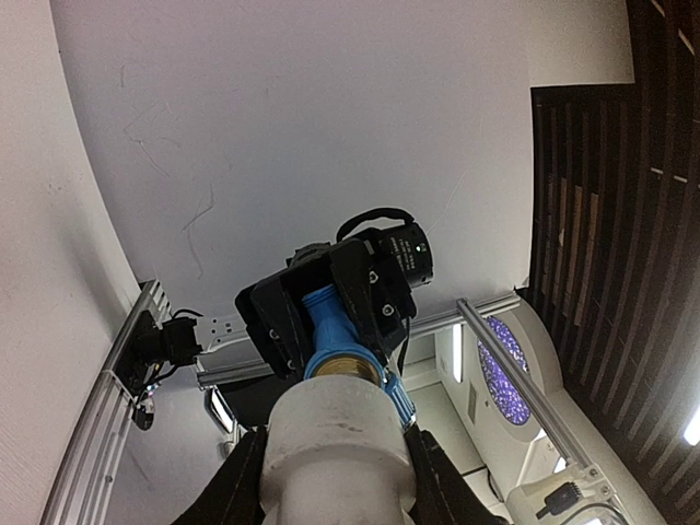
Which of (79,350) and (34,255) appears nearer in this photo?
(34,255)

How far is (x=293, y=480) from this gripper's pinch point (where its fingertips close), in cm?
2.5

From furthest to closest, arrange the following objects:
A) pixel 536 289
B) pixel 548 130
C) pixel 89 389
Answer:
pixel 536 289 → pixel 548 130 → pixel 89 389

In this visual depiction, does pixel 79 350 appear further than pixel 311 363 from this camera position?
Yes

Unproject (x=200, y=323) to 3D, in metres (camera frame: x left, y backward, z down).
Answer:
(0.241, -0.603, 0.115)

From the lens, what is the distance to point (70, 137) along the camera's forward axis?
54.7 cm

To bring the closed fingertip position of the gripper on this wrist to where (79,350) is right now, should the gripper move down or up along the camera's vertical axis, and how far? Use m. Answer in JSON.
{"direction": "down", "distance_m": 0.097}

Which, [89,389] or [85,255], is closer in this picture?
[89,389]

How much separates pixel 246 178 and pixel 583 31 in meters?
1.521

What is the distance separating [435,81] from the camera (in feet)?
2.273

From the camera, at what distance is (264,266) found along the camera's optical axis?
814 mm

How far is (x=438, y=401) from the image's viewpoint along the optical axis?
4930mm

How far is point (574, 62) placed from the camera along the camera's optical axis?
1210 millimetres

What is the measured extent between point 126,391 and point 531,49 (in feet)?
5.416

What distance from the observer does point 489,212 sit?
84.8 centimetres

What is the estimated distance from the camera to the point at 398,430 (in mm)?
89

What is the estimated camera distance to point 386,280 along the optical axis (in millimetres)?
231

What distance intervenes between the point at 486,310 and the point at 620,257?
1.404 m

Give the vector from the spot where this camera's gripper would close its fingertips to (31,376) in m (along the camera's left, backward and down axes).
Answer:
(0.401, -0.255, 0.104)

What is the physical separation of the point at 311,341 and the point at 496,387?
3.857 meters

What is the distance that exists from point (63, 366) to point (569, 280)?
2731 millimetres

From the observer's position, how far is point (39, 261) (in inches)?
16.74

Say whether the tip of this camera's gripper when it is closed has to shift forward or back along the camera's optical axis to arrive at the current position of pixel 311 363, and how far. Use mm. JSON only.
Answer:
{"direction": "forward", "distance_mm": 55}

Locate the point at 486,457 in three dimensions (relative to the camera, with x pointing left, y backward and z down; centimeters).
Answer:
(-186.9, -406.1, 259.0)

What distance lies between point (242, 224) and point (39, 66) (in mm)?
526

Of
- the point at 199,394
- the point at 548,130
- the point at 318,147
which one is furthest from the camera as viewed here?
the point at 548,130

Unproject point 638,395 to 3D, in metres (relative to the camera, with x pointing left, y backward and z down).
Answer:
(-1.774, -1.620, 0.830)
